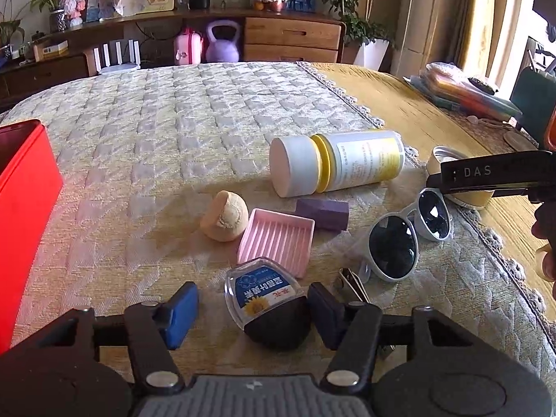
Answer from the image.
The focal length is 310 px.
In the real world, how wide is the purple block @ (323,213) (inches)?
0.8 inches
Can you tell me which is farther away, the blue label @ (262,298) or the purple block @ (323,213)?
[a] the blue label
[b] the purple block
[b] the purple block
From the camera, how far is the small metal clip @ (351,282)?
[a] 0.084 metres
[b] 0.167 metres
[b] 0.167 metres
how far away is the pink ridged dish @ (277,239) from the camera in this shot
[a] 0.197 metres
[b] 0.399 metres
[a] 0.197 metres
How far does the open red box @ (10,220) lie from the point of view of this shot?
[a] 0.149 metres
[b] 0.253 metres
[a] 0.149 metres
